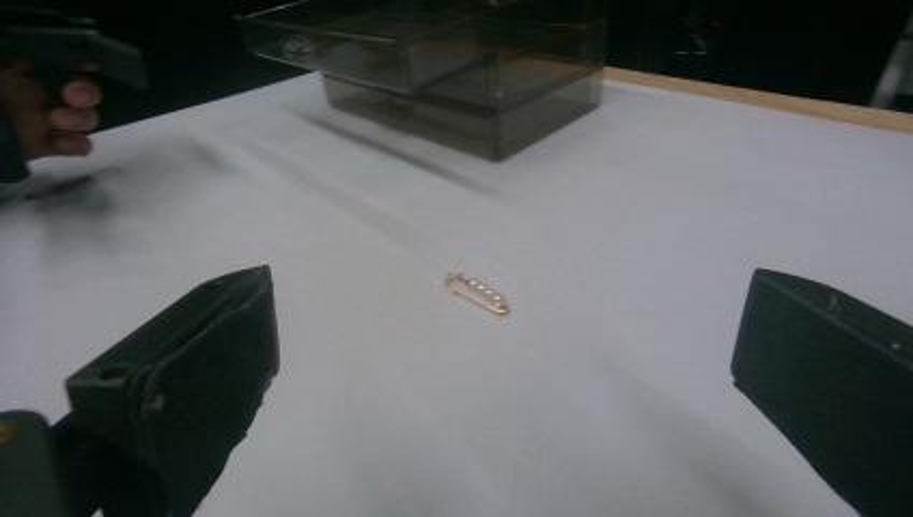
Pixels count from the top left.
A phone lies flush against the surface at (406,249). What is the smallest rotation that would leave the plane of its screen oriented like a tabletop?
0°
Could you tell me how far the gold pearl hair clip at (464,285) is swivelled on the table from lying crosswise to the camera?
44°
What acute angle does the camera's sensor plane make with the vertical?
37°
